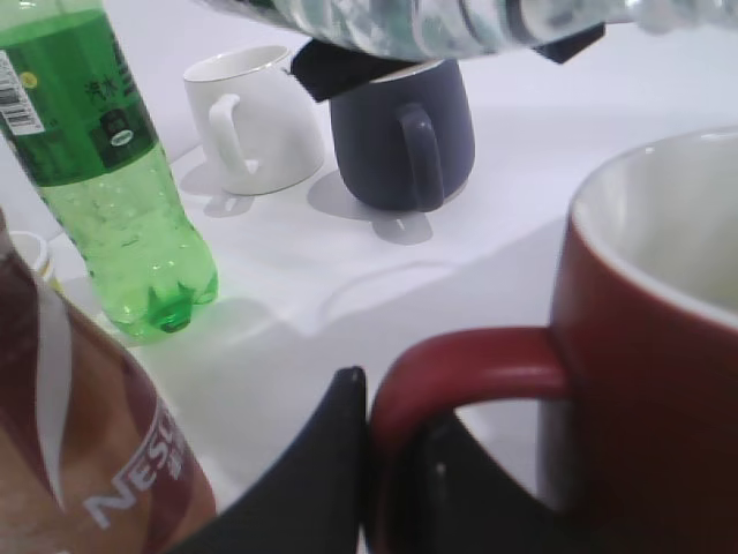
**Would the bright green soda bottle at [110, 173] be more than 0.2 metres from the camera in this shot? Return a boolean.**
true

**Say whether the spot at [600, 55] sits closer to the lens than the spot at [486, 371] does. Return a boolean.**
false

**Could you figure out which of the spot at [360, 298] and the spot at [106, 169] is farther away?**
the spot at [360, 298]

**What's the range from the camera to the spot at [671, 109]? No need to be exact.**
0.41 metres

**How far is it from the spot at [292, 226] over to the bright green soda bottle at [110, 173]? No need to be exact.**
0.14 metres

**Given 0.7 metres, is the spot at [280, 182] nearer the camera than that? Return a boolean.**
true

